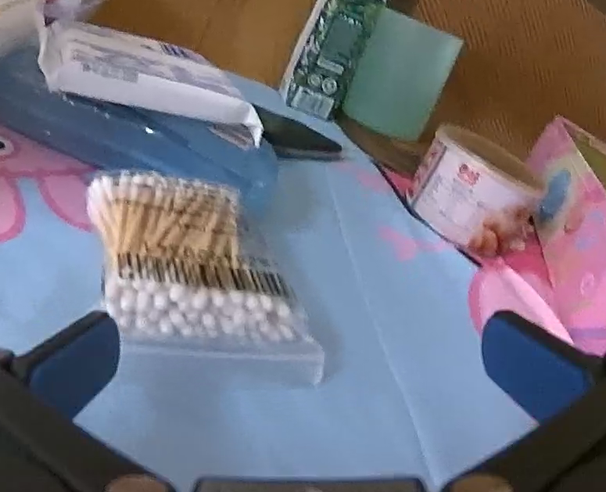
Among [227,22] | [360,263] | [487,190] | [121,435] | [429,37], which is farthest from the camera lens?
[227,22]

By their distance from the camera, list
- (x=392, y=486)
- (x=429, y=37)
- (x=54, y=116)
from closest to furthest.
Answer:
(x=392, y=486) < (x=54, y=116) < (x=429, y=37)

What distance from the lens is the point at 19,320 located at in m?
0.161

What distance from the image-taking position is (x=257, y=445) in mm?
166

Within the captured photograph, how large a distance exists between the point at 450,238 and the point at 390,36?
7.28 inches

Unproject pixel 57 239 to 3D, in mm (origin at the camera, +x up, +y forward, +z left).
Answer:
(1, 197, 88)

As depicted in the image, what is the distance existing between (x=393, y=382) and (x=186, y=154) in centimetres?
12.4

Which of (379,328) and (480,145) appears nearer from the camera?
(379,328)

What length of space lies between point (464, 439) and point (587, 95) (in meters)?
0.496

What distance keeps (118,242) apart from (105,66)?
0.076 meters

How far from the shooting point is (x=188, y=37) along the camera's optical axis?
1.579ft

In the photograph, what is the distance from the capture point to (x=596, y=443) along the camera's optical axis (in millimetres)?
69

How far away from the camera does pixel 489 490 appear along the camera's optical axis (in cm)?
6.2

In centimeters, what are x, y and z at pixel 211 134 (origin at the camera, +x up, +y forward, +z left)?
(4.7, 24.5, 3.9)

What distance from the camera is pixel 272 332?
0.189 m

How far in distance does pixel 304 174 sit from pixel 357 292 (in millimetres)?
105

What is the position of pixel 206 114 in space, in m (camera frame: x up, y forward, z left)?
(0.055, 0.239, 0.041)

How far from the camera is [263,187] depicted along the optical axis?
0.841 ft

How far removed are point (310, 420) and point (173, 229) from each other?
0.256ft

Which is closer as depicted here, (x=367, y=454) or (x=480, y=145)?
(x=367, y=454)

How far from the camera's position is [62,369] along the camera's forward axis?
0.353ft

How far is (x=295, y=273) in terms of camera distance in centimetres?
24.9

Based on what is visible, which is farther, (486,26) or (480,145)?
(486,26)
